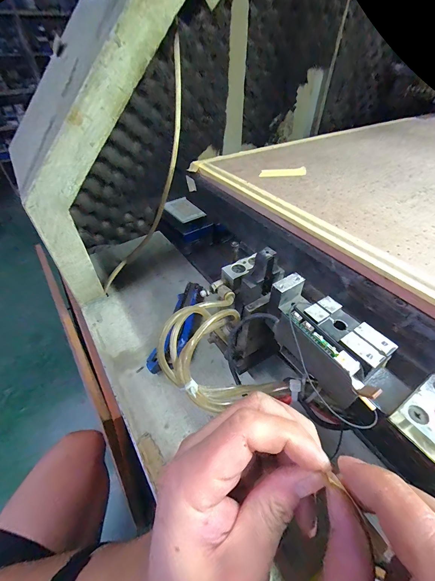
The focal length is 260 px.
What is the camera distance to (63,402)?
991mm

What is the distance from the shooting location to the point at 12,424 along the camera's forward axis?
92.8cm

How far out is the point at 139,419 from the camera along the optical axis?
276 mm

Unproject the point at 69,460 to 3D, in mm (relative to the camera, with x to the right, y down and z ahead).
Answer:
(-295, 337, 511)

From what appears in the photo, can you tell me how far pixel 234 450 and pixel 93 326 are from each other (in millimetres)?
304

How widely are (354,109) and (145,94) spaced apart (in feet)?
2.222

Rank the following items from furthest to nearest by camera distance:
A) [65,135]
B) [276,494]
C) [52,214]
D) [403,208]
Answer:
[52,214], [65,135], [403,208], [276,494]

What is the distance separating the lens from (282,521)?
0.129 metres

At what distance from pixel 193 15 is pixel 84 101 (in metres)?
0.322

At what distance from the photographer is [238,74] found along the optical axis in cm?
52.3

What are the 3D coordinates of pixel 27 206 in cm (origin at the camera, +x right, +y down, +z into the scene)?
(-20.5, -9.0, 27.8)

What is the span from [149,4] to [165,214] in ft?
1.341

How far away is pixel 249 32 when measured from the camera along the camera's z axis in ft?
1.614

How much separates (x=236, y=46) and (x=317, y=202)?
1.495ft

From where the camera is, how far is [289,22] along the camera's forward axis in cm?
52.8

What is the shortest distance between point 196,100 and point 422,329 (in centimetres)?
56.9

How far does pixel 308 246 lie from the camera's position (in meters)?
0.213

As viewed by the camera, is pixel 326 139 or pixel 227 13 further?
pixel 227 13

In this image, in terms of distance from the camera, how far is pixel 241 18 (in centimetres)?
46.6

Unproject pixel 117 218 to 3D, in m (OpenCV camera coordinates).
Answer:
(-0.223, -0.161, 0.577)

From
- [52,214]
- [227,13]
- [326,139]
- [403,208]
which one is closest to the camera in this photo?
[403,208]

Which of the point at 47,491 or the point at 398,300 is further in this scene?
the point at 47,491

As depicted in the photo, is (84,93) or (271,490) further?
(84,93)
